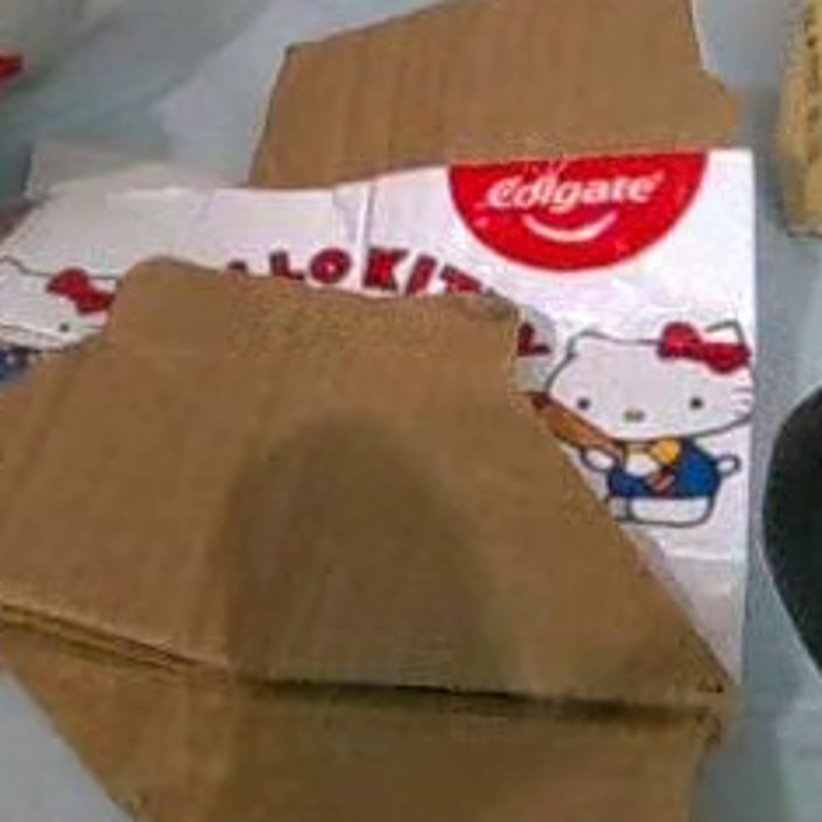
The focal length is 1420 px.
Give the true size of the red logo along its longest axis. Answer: about 3.0 centimeters
